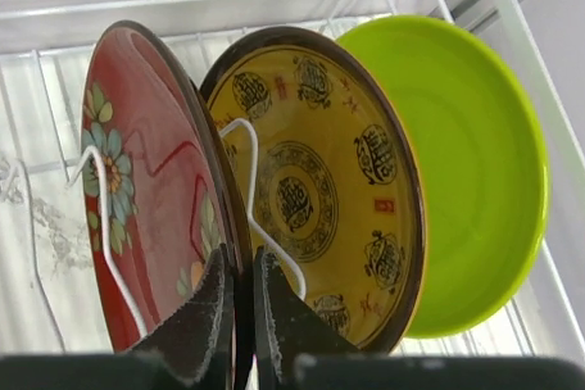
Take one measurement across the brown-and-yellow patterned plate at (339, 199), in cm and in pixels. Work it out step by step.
Actual span ≈ 13.4 cm
Edge pixels: (266, 30), (401, 337)
Span in pixels = √((401 - 266)² + (337 - 30)²) = 335 px
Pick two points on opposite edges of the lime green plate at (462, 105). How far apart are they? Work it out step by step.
Actual span ≈ 13.0 cm
Edge pixels: (423, 16), (493, 314)
Span in pixels = √((493 - 423)² + (314 - 16)²) = 306 px
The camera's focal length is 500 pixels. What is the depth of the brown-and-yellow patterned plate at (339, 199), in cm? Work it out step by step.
Distance from the camera = focal length · actual span / span in pixels = 500 · 13.4 / 335 = 20.0 cm
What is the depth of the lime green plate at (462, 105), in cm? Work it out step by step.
Distance from the camera = focal length · actual span / span in pixels = 500 · 13.0 / 306 = 21.2 cm
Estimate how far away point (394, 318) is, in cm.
18.0
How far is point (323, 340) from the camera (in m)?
0.083
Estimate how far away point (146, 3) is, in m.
0.268
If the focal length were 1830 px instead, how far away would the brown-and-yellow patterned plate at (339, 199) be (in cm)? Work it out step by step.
Distance from the camera = focal length · actual span / span in pixels = 1830 · 13.4 / 335 = 73.2 cm
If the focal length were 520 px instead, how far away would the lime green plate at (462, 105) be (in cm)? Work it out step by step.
Distance from the camera = focal length · actual span / span in pixels = 520 · 13.0 / 306 = 22.1 cm
